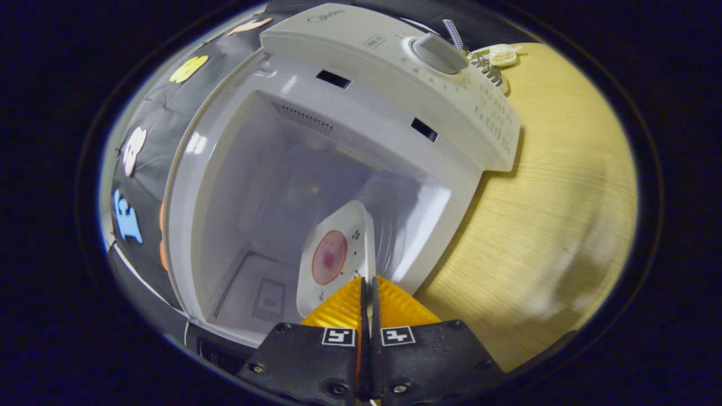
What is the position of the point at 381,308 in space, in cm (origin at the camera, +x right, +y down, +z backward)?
(1.1, 6.8, -9.1)

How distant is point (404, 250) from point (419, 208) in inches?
1.89

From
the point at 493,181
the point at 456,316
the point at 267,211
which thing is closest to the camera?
the point at 456,316

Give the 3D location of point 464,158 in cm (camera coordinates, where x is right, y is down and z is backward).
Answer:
(9.4, -5.1, -14.2)

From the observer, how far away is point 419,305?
90 mm

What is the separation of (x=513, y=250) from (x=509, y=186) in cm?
7.1

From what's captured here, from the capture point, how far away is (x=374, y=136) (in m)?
0.119

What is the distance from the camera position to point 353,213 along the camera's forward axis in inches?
7.85

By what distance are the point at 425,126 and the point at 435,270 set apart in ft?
0.524

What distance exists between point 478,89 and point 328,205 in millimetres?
362

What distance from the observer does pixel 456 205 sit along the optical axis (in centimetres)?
14.8

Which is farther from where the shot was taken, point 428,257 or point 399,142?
point 428,257

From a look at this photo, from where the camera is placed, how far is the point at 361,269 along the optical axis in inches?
5.86

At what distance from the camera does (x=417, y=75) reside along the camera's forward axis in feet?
0.253

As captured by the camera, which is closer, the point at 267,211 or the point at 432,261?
the point at 432,261

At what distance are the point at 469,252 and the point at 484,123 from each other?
130mm

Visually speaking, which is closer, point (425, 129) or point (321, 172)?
point (425, 129)

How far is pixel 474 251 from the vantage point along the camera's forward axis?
14.2cm

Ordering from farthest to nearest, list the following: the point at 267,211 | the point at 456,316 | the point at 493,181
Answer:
the point at 267,211 > the point at 493,181 > the point at 456,316

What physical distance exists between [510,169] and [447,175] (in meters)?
0.072

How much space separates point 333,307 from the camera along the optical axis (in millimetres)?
91

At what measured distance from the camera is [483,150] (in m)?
0.124

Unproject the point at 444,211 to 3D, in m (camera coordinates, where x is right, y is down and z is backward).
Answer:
(0.071, 0.004, -0.145)
